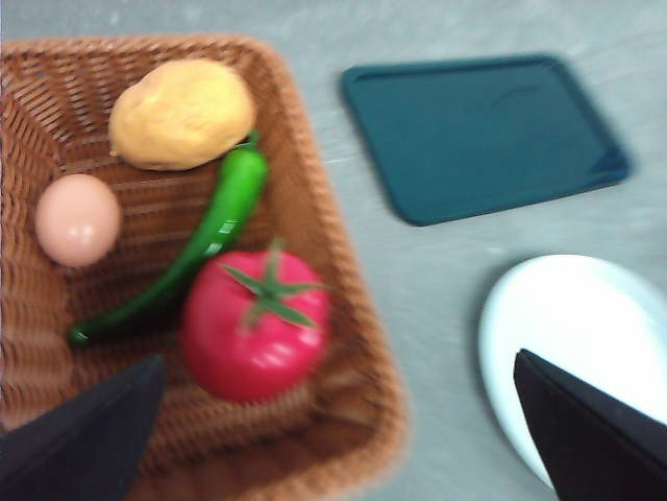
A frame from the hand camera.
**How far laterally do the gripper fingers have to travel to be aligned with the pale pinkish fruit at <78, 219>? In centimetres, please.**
Something like 14.9 centimetres left.

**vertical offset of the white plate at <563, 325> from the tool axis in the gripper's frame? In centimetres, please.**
In the gripper frame, the vertical correction needed to align with the white plate at <563, 325> is 11.1 centimetres down.

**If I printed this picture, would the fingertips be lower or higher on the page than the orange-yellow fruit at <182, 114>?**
In the picture, the fingertips appear lower than the orange-yellow fruit at <182, 114>.

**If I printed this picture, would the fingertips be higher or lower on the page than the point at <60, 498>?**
In the picture, the fingertips appear higher than the point at <60, 498>.

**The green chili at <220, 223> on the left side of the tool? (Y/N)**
Y

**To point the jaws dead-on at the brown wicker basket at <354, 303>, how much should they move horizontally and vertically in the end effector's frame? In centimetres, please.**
Aligning the claw with the brown wicker basket at <354, 303> in the end effector's frame takes 0.7 centimetres right and 5.2 centimetres down.

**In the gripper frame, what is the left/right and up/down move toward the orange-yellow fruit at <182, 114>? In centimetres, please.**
Move the gripper 9.7 centimetres left and 4.8 centimetres up.

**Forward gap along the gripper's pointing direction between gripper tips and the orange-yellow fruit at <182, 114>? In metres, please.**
Roughly 0.194 metres ahead of the tips.

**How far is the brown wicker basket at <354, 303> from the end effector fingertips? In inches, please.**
I'd put it at 5.8 inches.

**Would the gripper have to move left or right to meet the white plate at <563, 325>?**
Right.

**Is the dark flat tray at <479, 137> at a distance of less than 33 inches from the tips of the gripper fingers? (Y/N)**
Y

